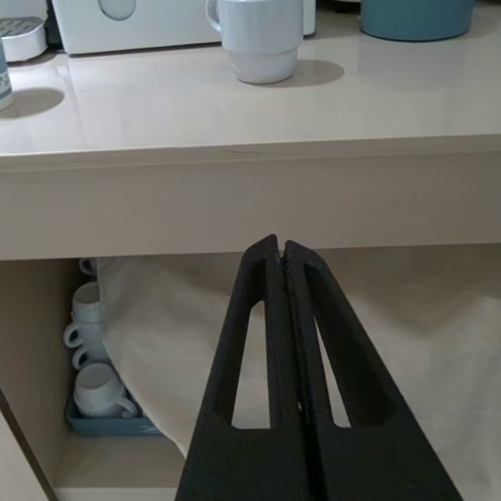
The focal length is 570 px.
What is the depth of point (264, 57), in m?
0.515
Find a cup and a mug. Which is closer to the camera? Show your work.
Cup: pixel (256, 16), depth ≈ 49.0 cm
Mug: pixel (103, 401), depth ≈ 80.7 cm
Compare the depths: 49.0 < 80.7
Answer: cup
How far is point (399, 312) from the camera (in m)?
0.710
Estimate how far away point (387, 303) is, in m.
0.714
